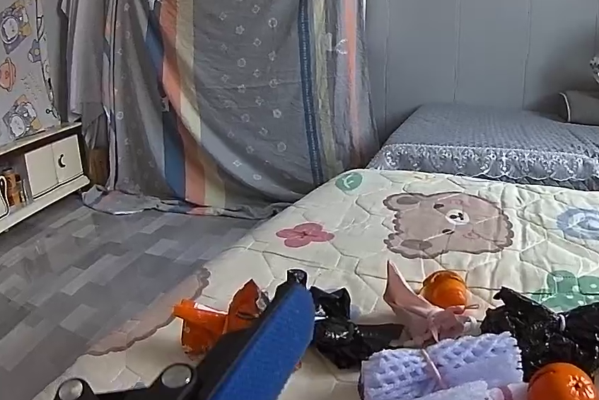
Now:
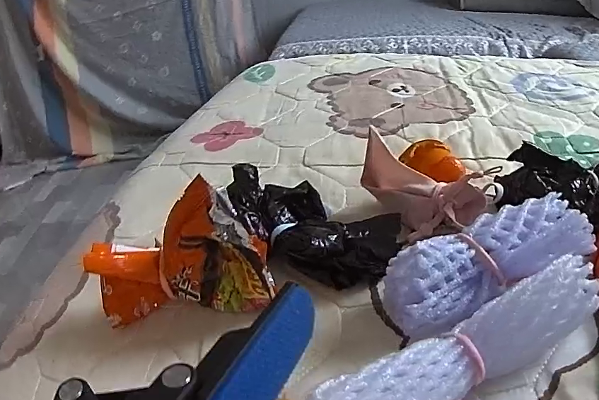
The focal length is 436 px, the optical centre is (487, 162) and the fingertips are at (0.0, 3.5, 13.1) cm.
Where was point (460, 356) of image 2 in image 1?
out of view
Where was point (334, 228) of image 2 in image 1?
[348, 327]
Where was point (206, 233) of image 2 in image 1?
[253, 314]
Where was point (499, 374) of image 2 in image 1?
out of view
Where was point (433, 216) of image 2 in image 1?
[425, 332]
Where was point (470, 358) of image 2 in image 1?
out of view
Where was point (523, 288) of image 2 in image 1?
[435, 395]
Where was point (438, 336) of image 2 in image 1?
out of view
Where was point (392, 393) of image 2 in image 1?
out of view
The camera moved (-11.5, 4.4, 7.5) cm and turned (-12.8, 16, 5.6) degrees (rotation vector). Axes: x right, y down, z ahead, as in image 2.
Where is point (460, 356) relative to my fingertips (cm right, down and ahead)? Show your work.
In image 1: out of view, so can't triangulate
Estimated depth ≈ 17.5 cm
Right of the camera ≈ -1.2 cm
Down from the camera ≈ 8.4 cm
From the fingertips = (right, down, depth) - fingertips = (-1.2, 8.4, 17.5) - (0.0, 3.5, 13.1) = (-1.2, 4.9, 4.4) cm
Between the fingers? no
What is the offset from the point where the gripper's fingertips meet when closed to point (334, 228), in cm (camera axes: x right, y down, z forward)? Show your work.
In image 1: (348, 327)
Lens distortion: too large to triangulate
Estimated depth ≈ 26.1 cm
Right of the camera ≈ -9.6 cm
Down from the camera ≈ 4.2 cm
From the fingertips = (right, down, depth) - fingertips = (-9.6, 4.2, 26.1) - (0.0, 3.5, 13.1) = (-9.6, 0.7, 13.0) cm
Between the fingers? no
